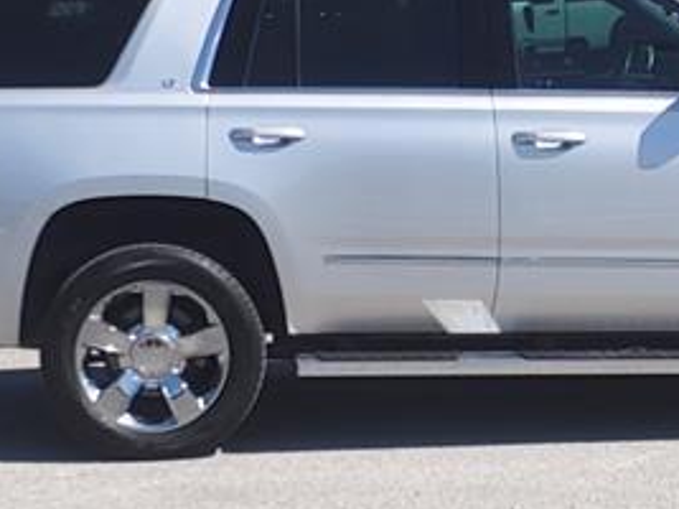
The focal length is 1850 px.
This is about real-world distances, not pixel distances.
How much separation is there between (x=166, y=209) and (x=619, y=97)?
178 cm

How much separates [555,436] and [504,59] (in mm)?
1530

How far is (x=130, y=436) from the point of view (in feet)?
23.4

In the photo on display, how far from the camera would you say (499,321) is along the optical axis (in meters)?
7.03

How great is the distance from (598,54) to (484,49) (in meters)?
0.44

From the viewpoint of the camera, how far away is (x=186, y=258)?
7.01m

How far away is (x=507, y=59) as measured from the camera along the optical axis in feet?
23.2

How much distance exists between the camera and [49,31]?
719 centimetres

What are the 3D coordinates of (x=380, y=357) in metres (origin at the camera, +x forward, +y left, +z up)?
(7.06, -0.16, -0.39)

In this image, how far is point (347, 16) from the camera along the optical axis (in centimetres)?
716

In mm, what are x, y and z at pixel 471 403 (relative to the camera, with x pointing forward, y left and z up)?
(8054, -577, -648)

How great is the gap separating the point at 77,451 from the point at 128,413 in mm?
349

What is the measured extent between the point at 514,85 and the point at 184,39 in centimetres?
128

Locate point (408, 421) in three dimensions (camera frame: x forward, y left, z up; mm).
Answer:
(7790, -290, -700)

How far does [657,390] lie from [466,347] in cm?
137

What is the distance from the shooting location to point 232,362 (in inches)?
277

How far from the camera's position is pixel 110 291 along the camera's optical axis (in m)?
7.02

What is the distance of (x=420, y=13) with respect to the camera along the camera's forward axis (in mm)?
7135
